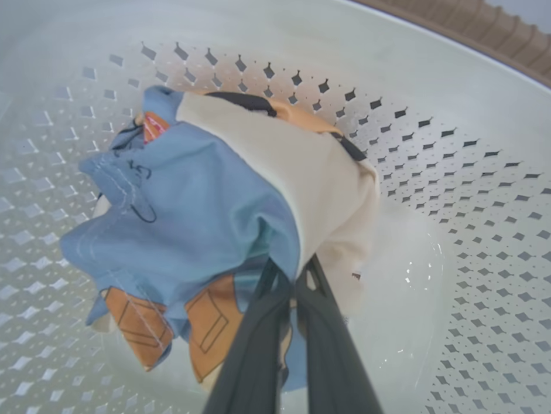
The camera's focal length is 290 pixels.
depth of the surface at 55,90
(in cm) It's about 11.3 cm away.
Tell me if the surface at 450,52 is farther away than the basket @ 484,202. nope
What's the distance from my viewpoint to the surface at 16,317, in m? Estimated at 0.147 m.
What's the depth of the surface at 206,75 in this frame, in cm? Around 11.9 cm.
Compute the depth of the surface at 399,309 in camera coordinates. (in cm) The camera is 21.7 cm from the surface at 399,309.
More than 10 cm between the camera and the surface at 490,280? yep
